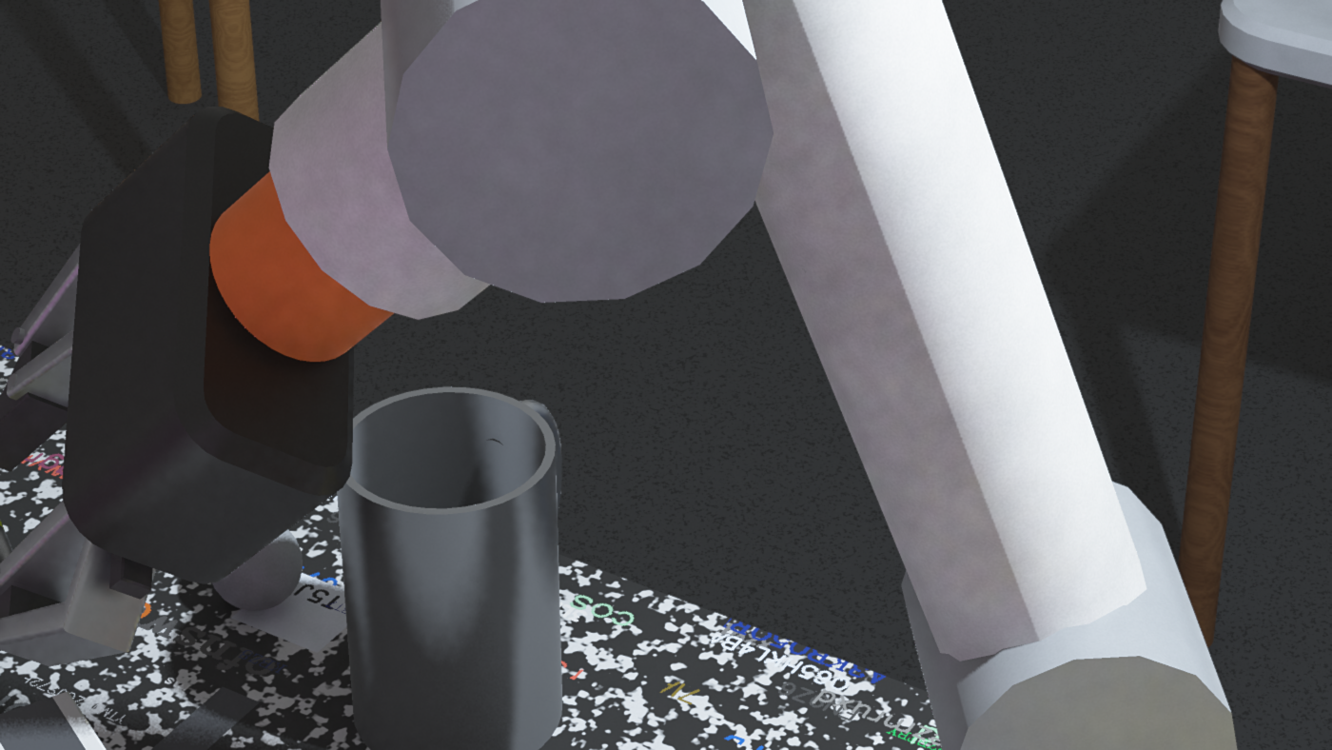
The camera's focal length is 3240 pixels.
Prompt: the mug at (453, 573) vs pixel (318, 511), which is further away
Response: Pixel (318, 511).

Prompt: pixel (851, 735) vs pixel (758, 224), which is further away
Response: Pixel (758, 224).

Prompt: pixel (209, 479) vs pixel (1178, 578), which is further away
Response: Pixel (1178, 578).

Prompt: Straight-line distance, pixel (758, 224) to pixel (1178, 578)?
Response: Around 164.7 centimetres.

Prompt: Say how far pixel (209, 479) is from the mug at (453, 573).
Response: Around 25.8 centimetres.

